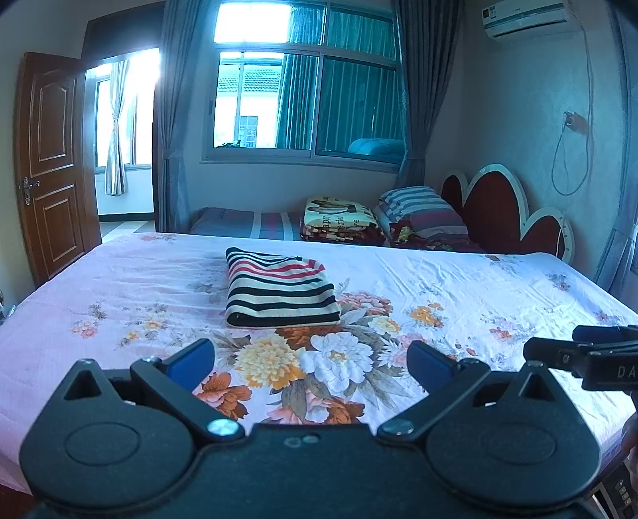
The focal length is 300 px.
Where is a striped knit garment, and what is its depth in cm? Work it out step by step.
Location: (273, 290)
Edge pixels: (229, 287), (334, 288)
Size in the image = √((334 - 229)² + (288 - 287)²) = 105 px
Real size ≈ 20.7 cm
Depth = focal length · real size / size in the image = 300 · 20.7 / 105 = 59.1 cm
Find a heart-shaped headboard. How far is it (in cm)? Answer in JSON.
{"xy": [493, 208], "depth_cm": 171.8}
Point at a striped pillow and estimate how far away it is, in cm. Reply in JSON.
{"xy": [430, 216], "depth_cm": 177.7}
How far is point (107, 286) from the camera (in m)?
0.578
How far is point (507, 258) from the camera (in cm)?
102.3
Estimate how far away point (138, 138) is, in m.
3.085
